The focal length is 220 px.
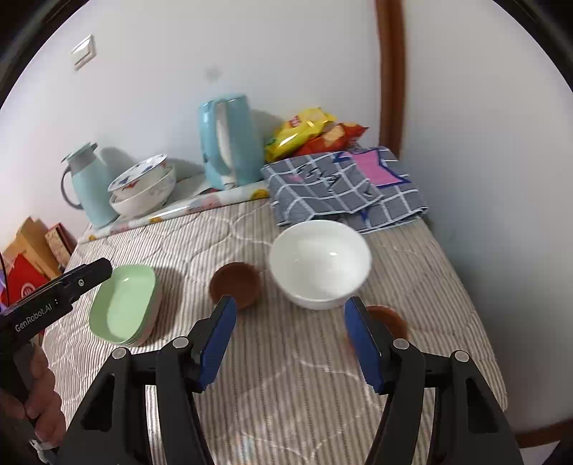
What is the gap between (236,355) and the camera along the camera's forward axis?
0.239 metres

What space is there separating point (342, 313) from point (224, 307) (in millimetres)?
202

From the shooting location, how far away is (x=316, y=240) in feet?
0.986

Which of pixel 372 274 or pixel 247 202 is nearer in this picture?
pixel 372 274

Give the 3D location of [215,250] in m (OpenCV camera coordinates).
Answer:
(-0.131, 0.011, 0.361)

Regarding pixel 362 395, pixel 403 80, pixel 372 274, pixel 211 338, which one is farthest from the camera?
pixel 403 80

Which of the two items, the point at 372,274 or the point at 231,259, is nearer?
the point at 372,274

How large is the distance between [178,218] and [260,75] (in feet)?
1.295

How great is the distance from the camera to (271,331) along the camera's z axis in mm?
258

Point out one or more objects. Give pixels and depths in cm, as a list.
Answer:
- pale green squarish glossy plate (123,308): 27.8 cm
- striped quilted bed (307,376): 21.7 cm
- big white glazed ceramic bowl (319,263): 29.8 cm
- folded blue-grey checked cloth (340,186): 37.9 cm
- small round brown bowl (234,283): 29.4 cm

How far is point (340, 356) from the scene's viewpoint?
0.229m

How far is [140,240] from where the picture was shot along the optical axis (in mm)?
405

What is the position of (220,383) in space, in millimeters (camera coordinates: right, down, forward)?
(-85, 167, 214)

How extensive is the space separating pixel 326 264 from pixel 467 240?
13.34 inches

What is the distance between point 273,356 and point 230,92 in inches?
22.01

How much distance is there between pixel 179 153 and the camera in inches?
20.35

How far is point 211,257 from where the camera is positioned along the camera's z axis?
350 millimetres

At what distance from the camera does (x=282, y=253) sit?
11.09 inches
